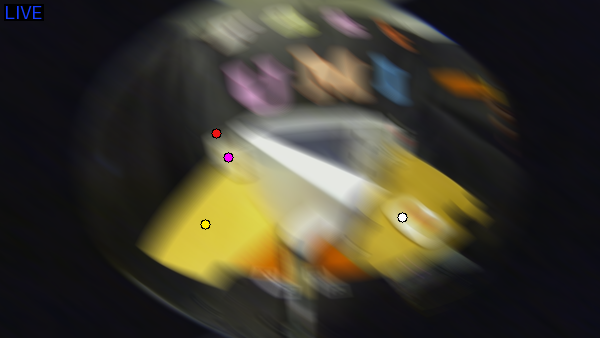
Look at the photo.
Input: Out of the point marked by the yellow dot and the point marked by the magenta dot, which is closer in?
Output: The point marked by the yellow dot, by the look of it.
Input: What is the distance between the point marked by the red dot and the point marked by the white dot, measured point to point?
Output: Somewhere around 981mm.
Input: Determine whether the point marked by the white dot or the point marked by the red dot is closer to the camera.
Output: The point marked by the white dot is closest.
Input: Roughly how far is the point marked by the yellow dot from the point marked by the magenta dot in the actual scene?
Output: That's roughly 344mm.
